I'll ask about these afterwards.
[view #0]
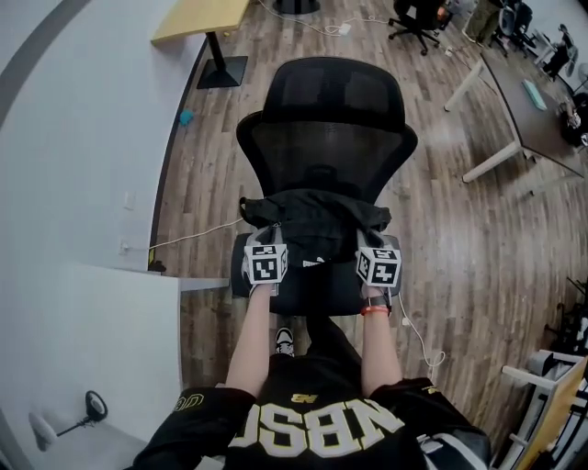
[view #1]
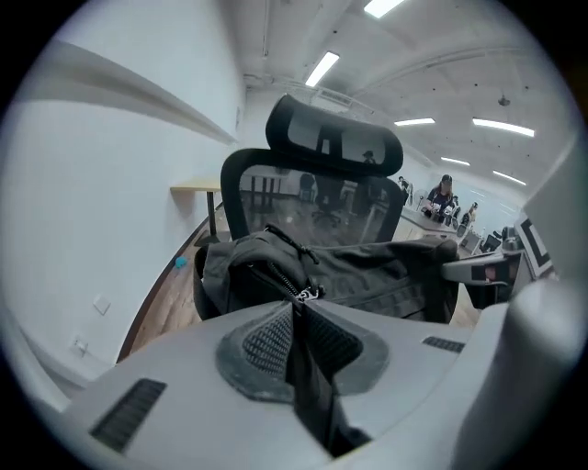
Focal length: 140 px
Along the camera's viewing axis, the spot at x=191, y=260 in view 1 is 119.3 centimeters out.
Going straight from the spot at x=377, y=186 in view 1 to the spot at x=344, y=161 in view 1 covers 13.8 centimeters.
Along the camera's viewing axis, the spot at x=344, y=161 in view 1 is 31.3 centimeters out.
